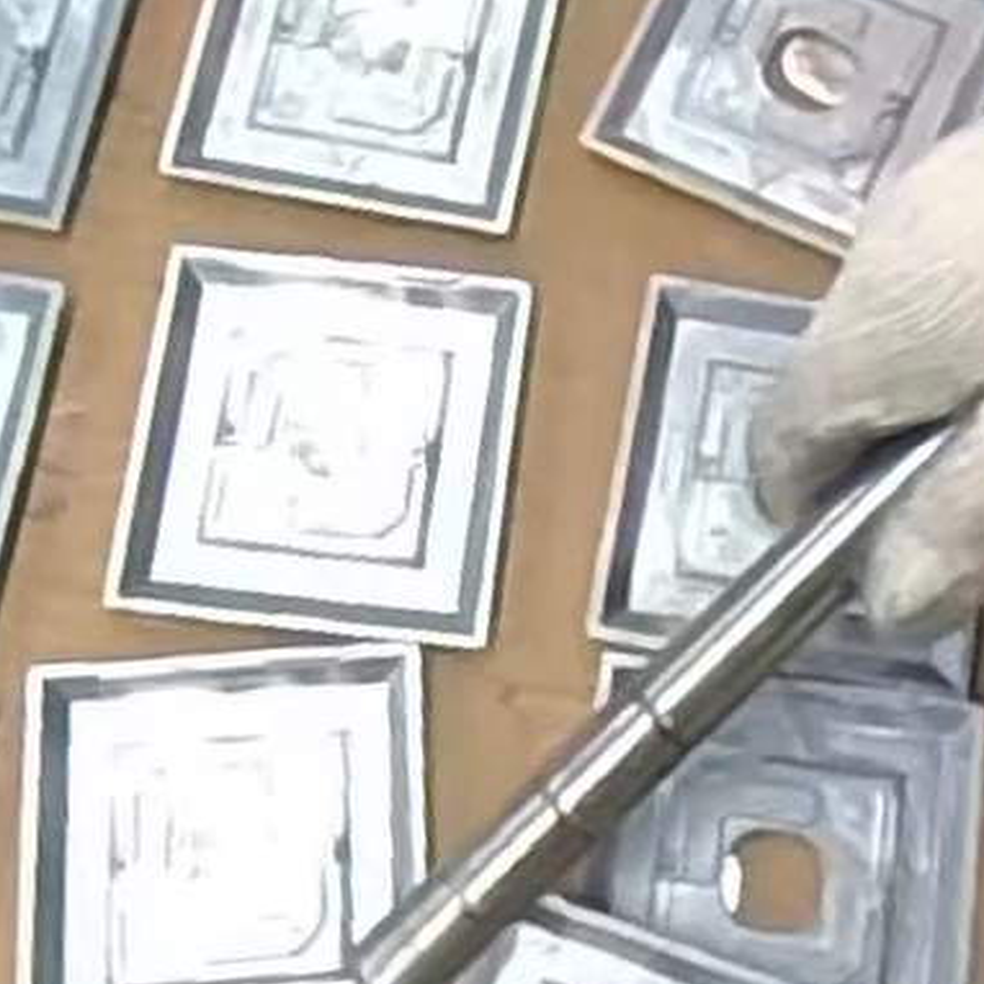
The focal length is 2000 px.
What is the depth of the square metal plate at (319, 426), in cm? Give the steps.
Edge pixels: (136, 423), (514, 467)
Actual size: about 9.2 cm
Size in the image = sqrt((514 - 136)^2 + (467 - 423)^2) = 381 px
Distance from the camera = focal length * actual size / size in the image = 2000 * 9.2 / 381 = 48.3 cm
